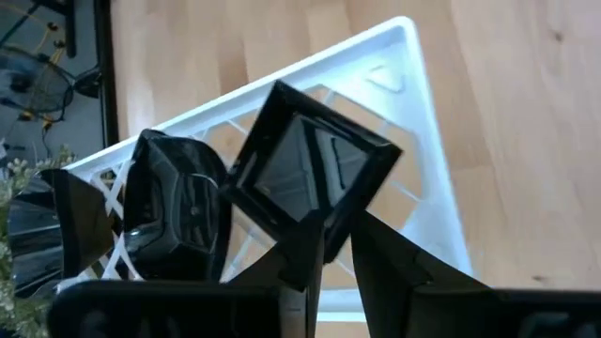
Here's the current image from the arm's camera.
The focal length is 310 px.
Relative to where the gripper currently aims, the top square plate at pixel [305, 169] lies 1 centimeter left and 1 centimeter up.
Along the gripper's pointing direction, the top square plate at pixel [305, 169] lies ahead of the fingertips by 4 centimeters.
